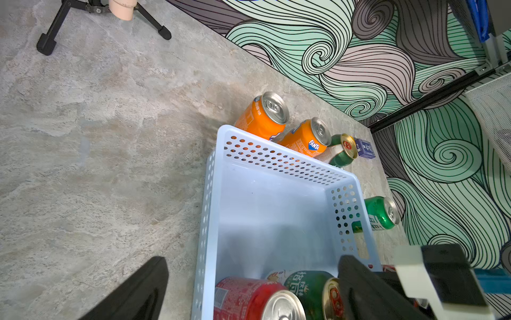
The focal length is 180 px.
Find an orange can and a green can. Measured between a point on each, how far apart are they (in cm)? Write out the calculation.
Orange can: at (263, 119), depth ≈ 26.3 cm
Green can: at (339, 155), depth ≈ 35.7 cm
Offset in the image plane ≈ 16.4 cm
Depth offset = 35.7 - 26.3 = 9.4 cm
Total distance = √(offset in the image plane² + depth offset²) = √(16.4² + 9.4²) = 18.9 cm
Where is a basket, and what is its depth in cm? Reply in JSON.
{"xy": [281, 201], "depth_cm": 35.8}
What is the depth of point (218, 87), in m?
0.380
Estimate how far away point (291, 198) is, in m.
0.376
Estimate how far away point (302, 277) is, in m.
0.227
